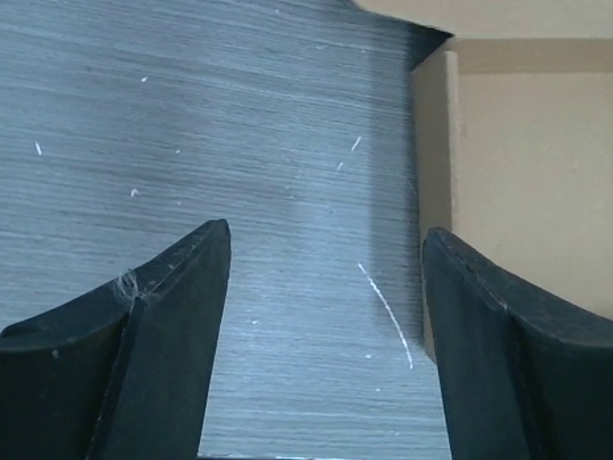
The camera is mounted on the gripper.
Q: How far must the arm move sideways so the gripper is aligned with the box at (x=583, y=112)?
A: 17.7 cm right to line up with the box at (x=583, y=112).
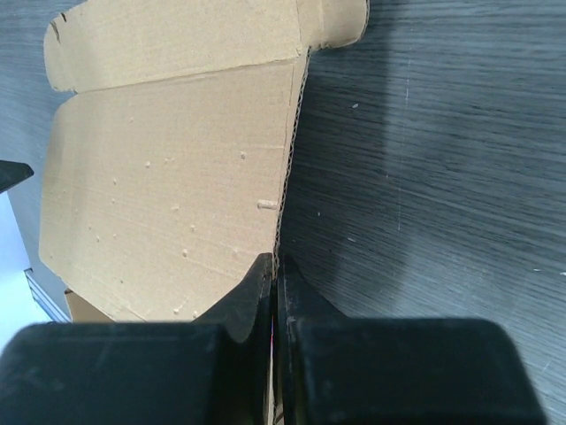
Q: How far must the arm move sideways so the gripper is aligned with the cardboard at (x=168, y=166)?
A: 6.7 cm left to line up with the cardboard at (x=168, y=166).
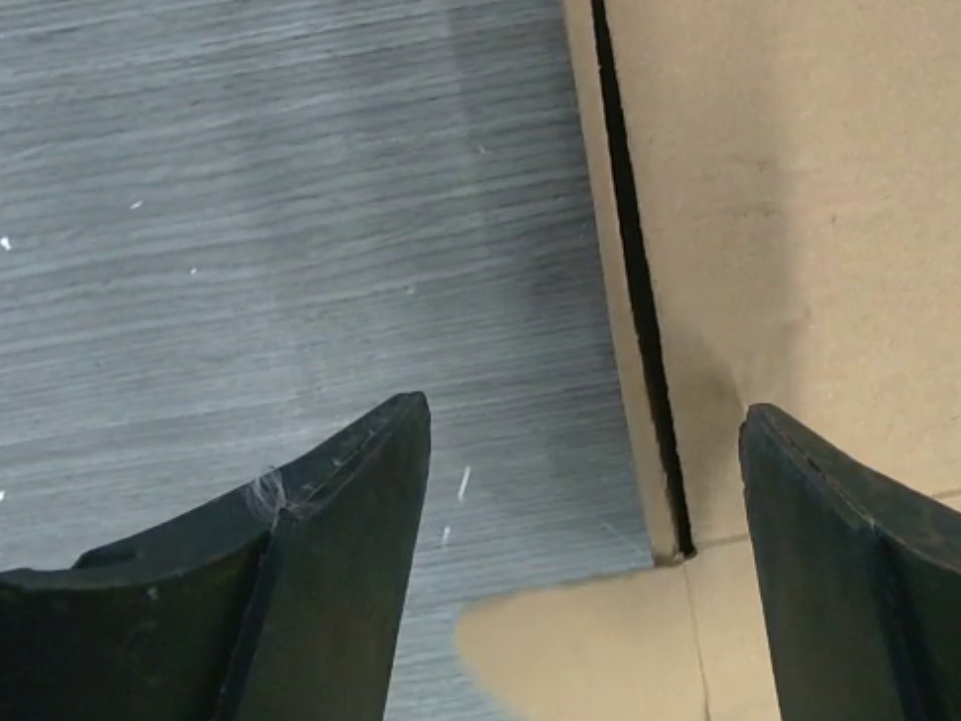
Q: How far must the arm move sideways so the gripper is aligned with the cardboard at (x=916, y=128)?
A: 8.3 cm right to line up with the cardboard at (x=916, y=128).
